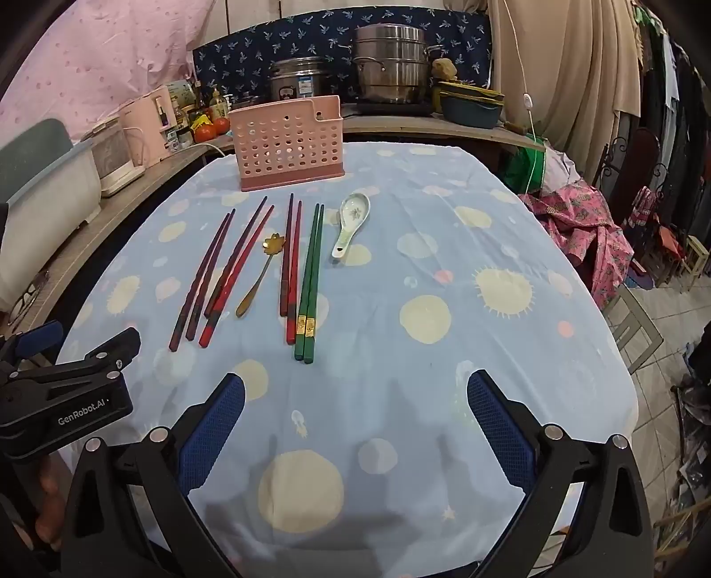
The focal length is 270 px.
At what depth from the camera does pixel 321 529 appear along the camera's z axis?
0.117 meters

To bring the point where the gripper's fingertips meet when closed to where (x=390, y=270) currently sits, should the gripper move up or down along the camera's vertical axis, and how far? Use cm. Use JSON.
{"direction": "up", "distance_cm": 6.5}

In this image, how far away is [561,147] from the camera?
93.9cm

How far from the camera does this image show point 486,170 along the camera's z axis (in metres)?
0.489

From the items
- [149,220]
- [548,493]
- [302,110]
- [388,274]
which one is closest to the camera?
[548,493]

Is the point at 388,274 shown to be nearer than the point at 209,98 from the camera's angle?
Yes

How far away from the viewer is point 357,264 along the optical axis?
27.8 centimetres

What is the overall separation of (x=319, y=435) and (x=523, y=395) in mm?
151

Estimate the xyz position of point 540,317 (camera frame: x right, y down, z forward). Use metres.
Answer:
(0.175, 0.018, 0.221)

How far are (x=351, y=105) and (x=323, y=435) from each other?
4.404ft

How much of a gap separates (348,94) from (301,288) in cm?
127.2

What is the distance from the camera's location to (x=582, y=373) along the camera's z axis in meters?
0.175

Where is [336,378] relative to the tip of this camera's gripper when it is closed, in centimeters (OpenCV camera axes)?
(-1.6, 2.1, 6.4)

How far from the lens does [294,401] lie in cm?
18.0

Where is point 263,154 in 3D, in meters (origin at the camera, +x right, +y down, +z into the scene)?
(-0.153, -0.236, 0.388)

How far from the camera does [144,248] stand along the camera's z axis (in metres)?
0.332

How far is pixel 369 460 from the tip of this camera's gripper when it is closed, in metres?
0.067

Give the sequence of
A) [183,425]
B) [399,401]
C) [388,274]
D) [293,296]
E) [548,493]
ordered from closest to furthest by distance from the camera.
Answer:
1. [548,493]
2. [183,425]
3. [399,401]
4. [293,296]
5. [388,274]

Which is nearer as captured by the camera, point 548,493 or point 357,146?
point 548,493

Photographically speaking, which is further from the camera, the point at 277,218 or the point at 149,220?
the point at 149,220

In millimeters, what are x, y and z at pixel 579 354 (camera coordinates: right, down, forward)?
(204, 51, 188)

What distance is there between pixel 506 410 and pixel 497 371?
0.410 ft

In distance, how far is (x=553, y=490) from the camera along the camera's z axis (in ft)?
0.135

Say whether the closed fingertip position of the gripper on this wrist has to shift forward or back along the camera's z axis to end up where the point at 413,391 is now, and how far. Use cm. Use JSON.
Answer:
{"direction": "forward", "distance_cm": 5.4}

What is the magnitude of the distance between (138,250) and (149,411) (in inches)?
11.67

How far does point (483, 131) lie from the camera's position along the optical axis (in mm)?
695

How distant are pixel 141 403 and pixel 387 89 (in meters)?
1.036
